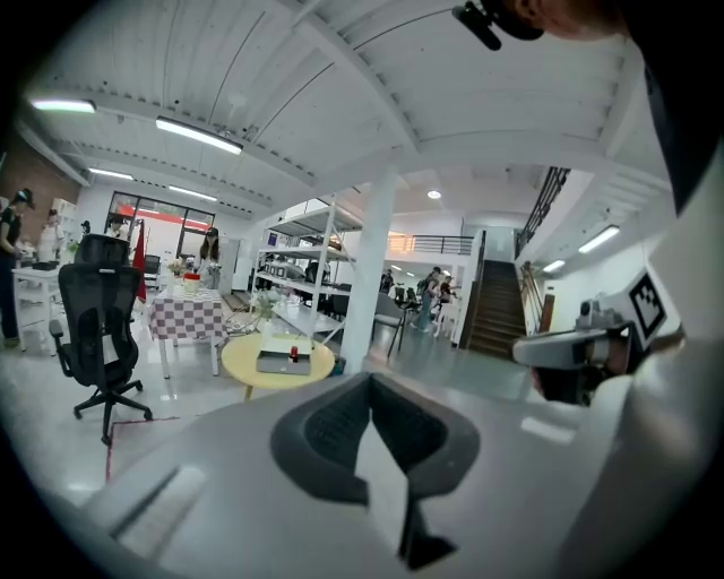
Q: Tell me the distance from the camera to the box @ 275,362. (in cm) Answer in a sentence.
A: It's 65 cm away.
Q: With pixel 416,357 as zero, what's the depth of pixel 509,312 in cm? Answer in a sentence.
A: Pixel 509,312 is farther by 108 cm.
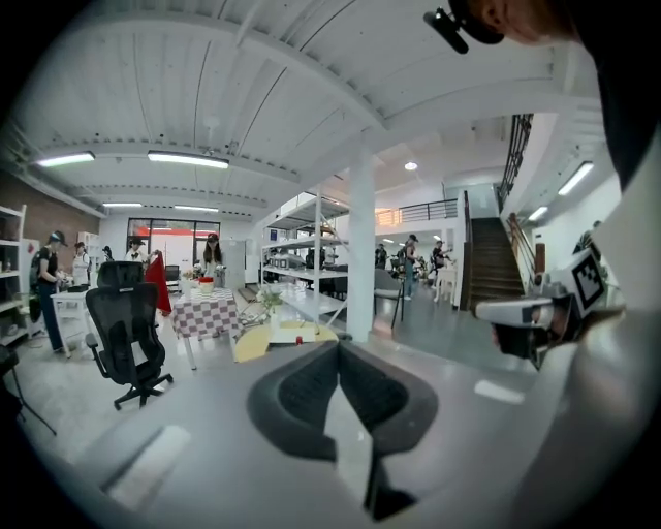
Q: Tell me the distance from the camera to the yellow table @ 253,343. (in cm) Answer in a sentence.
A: It's 78 cm away.
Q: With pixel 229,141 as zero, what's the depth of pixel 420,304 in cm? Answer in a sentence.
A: Pixel 420,304 is farther by 133 cm.
